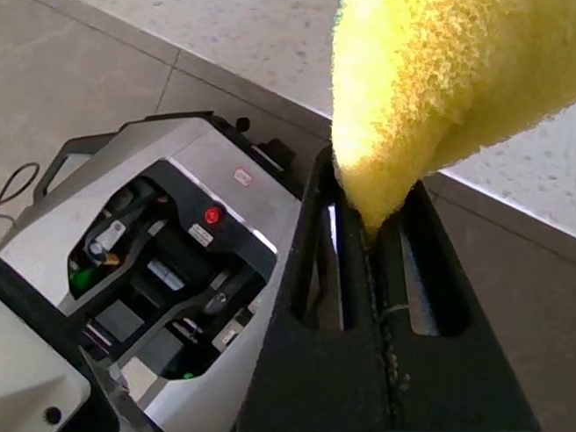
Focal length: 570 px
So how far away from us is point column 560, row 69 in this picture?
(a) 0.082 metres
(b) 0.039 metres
(a)
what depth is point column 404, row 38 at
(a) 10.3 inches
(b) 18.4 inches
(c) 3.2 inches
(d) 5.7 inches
(c)
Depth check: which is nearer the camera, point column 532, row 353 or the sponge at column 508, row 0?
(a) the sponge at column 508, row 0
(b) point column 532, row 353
(a)
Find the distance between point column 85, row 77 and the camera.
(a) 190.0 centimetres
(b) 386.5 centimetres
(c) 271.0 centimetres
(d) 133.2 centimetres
(d)
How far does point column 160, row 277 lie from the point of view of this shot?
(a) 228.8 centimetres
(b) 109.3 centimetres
(b)
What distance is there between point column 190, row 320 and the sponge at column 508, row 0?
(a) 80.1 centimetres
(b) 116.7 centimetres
(b)
